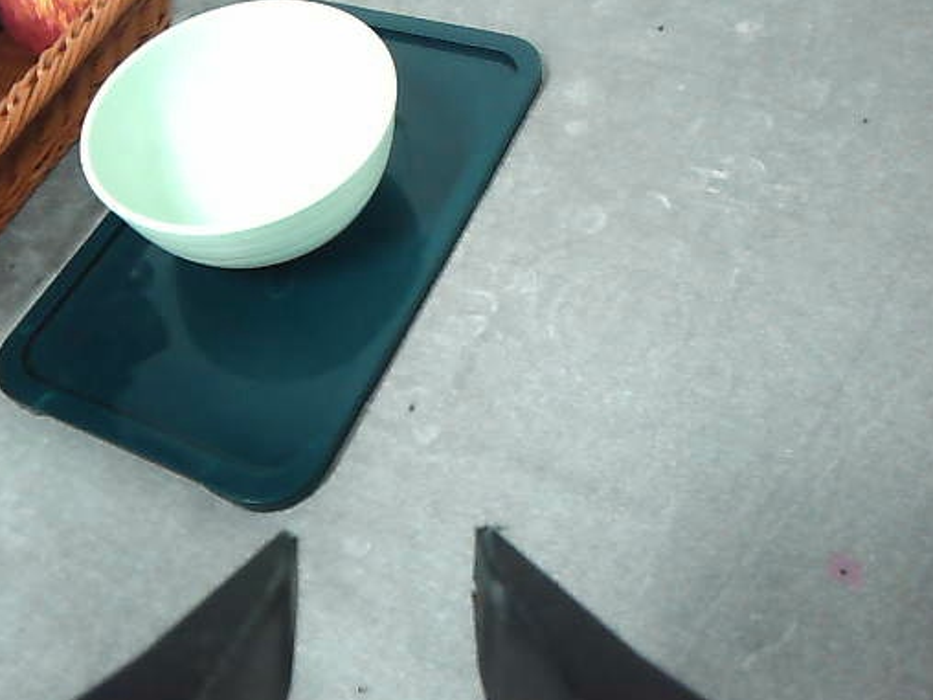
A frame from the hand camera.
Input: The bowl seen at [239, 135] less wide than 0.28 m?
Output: yes
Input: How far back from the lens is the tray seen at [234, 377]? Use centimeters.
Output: 34.4
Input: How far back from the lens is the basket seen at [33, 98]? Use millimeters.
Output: 372
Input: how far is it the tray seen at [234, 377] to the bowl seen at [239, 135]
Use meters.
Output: 0.123
